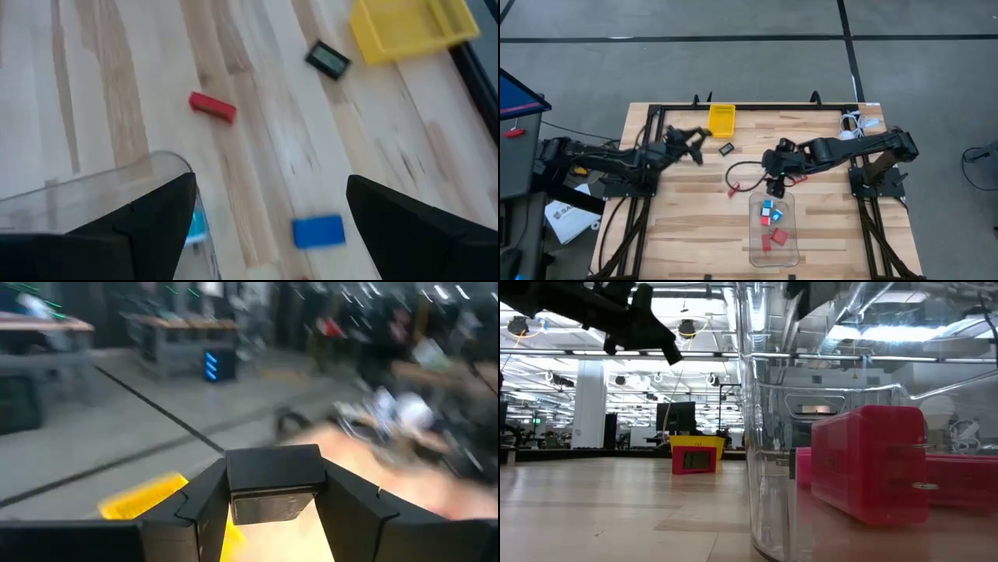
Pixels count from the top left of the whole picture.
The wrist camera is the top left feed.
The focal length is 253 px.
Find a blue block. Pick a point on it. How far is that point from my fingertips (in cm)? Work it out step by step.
Where the fingertips would meet: at (272, 184), depth ≈ 10.9 cm
Blue block: at (318, 232), depth ≈ 31.3 cm
Forward = object depth − fingertip depth = 31.3 − 10.9 = 20.4 cm
Right of the fingertips ≈ 7.7 cm
Down from the fingertips ≈ 9.4 cm
Total distance = √(forward² + right² + down²) = √(20.4² + 7.7² + 9.4²) = 23.7 cm
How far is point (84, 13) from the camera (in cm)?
38.3
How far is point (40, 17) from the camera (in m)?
0.376
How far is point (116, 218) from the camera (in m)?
0.065
